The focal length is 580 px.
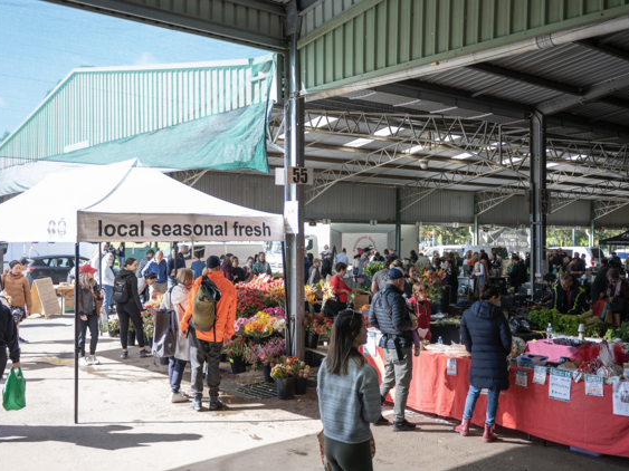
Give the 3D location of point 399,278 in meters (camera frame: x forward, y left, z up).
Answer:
(6.13, -0.90, -0.46)

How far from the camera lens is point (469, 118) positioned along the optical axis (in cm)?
1724

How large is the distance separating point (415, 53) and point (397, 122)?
11.7 m

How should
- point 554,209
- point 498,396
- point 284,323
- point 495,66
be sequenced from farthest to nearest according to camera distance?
point 554,209
point 495,66
point 284,323
point 498,396

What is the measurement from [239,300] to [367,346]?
9.02 feet

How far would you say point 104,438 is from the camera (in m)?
5.67

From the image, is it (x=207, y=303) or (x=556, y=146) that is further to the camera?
(x=556, y=146)

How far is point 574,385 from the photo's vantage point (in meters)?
5.39

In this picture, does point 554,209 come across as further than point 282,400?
Yes

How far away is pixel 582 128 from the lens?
17.6 meters

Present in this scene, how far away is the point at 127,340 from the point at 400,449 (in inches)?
243

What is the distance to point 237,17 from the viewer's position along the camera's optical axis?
8.18 m

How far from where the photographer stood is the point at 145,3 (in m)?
7.26

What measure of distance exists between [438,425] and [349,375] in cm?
346

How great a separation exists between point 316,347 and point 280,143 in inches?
415

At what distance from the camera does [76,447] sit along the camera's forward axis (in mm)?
5391

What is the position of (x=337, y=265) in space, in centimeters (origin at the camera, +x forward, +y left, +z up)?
(1102, -44, -57)

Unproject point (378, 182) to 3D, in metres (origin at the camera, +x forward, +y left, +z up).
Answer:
(30.78, -3.38, 2.83)

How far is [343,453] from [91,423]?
12.9ft

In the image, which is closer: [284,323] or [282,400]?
[282,400]

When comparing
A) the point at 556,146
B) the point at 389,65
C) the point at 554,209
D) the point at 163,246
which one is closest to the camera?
the point at 389,65

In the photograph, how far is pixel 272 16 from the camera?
28.1 feet

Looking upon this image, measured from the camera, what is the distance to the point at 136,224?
6.39 m
